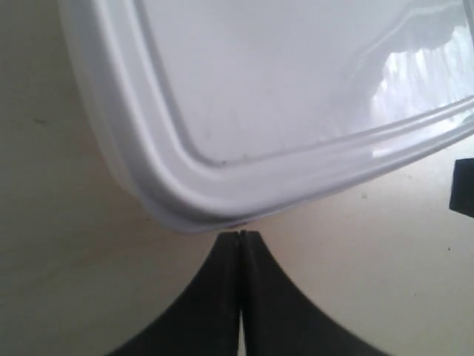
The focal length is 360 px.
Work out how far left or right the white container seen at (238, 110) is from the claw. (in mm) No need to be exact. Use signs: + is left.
1
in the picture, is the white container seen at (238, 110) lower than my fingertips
no
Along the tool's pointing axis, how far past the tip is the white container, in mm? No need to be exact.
5
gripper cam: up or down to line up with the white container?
up
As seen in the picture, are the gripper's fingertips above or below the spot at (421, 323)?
above
